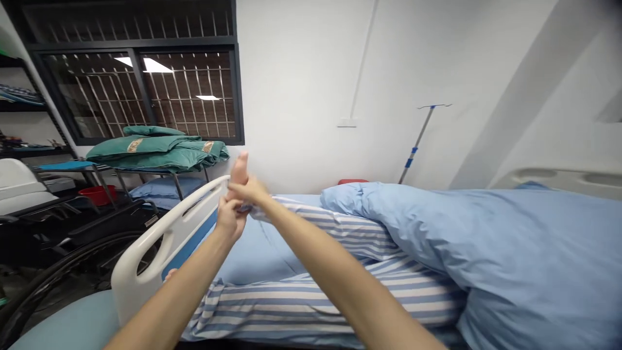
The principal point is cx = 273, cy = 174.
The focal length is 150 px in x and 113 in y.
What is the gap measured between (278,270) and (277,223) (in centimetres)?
34.3

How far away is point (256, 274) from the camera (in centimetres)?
48.6

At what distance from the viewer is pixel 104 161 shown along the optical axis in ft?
2.525

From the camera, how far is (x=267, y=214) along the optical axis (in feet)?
1.217

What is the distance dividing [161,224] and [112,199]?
0.799 meters

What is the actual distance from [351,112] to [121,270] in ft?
3.946

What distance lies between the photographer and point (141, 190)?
97.3 cm

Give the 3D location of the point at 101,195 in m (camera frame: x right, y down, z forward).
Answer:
(-1.216, 0.194, 1.068)

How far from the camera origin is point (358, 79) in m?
0.775

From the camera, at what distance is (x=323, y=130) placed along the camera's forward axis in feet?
3.206

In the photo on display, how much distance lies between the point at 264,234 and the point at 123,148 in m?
0.834

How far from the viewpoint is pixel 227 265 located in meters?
0.510

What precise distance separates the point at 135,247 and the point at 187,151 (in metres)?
0.600

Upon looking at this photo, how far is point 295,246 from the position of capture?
0.271 m

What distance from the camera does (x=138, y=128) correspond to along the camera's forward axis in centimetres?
70.6

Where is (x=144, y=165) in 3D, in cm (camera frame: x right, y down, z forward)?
(-66.7, -6.2, 78.7)

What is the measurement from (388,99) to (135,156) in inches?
52.81

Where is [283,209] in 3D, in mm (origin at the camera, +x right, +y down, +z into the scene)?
(29, 117, 380)
